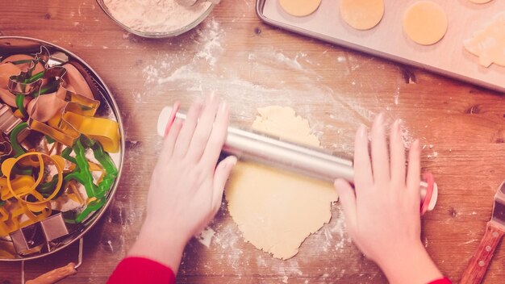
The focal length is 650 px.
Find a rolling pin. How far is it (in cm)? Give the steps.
Position in the image: (295, 157)
Edge pixels: (160, 121), (436, 196)
Apparent size = √((436 − 160)² + (196 − 121)²) = 286 px
True size ≈ 40.5 cm
Depth = focal length × true size ÷ apparent size = 650 × 40.5 ÷ 286 = 92.0 cm
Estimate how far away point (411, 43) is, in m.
0.961
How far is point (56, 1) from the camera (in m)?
0.989
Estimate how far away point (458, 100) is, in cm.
96.1
